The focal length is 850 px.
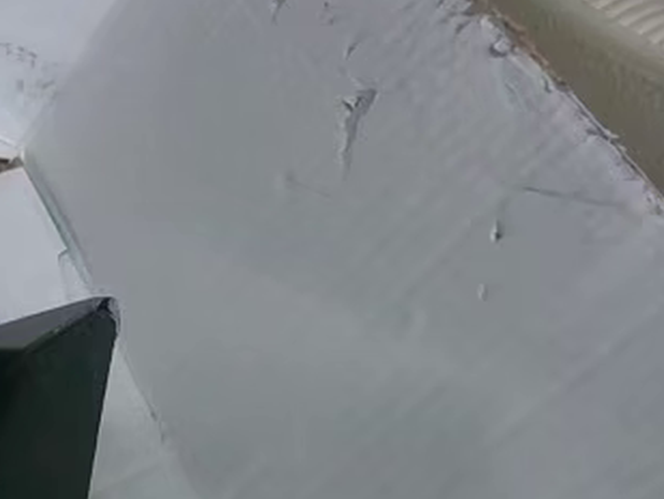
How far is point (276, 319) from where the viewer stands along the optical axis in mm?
188

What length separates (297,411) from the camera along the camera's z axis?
7.21 inches

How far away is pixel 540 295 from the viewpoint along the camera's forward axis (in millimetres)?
154

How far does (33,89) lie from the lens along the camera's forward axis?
24.0 cm

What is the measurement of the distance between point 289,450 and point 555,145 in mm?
85

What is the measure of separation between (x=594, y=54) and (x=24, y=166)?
0.519ft

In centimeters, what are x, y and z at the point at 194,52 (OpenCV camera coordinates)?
(-3.3, -4.8, 20.9)

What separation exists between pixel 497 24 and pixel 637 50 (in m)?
0.048

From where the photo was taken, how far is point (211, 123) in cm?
20.4

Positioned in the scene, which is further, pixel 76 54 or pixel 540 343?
pixel 76 54

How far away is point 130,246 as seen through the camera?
8.60 inches

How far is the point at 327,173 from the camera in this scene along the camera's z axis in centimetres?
18.3

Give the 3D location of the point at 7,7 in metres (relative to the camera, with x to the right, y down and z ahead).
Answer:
(-0.085, -0.063, 0.224)

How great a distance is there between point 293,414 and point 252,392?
0.012 m

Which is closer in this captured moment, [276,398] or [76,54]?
[276,398]

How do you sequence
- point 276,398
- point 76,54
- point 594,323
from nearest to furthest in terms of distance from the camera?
point 594,323
point 276,398
point 76,54

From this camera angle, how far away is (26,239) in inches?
9.12

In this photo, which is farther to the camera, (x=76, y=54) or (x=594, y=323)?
(x=76, y=54)

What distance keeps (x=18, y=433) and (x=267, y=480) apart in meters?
0.122

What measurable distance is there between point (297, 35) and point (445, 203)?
0.178 feet

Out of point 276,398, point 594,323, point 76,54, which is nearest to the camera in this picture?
point 594,323

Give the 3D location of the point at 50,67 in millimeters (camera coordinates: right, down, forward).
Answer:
(-78, -50, 237)

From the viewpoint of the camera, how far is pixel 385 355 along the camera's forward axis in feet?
0.562
